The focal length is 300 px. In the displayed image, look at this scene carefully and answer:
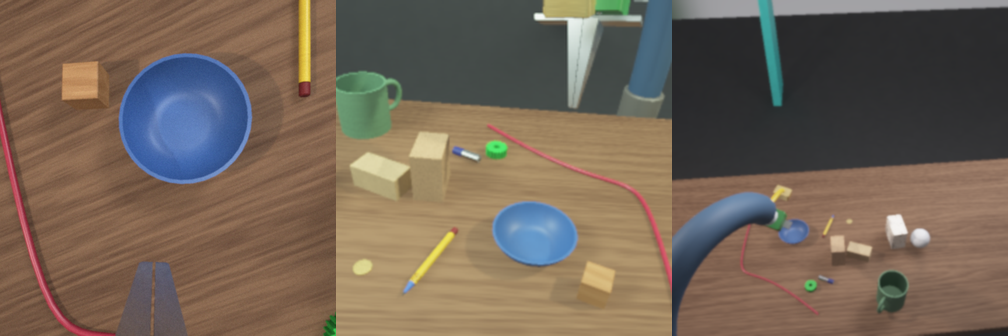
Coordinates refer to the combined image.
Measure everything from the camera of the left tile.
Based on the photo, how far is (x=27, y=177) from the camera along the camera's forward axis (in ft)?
0.941

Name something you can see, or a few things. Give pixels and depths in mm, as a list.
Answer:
- block (85, 85): 253 mm
- pen (304, 48): 258 mm
- bowl (185, 118): 270 mm

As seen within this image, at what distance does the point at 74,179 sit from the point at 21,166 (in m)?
0.056

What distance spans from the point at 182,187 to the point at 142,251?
67 mm

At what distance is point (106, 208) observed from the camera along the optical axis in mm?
275

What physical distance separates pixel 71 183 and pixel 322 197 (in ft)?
0.724

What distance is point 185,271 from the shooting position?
0.263 meters

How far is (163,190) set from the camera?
0.888 feet

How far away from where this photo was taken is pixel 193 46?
27.8cm

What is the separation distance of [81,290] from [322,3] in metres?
0.332

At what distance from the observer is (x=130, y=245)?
0.270m

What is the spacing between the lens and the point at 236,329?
10.01 inches

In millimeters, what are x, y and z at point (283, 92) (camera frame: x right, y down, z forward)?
(100, -65, 266)

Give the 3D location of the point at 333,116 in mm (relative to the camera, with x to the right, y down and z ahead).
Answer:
(139, -43, 260)

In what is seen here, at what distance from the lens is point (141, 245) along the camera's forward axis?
0.883 ft
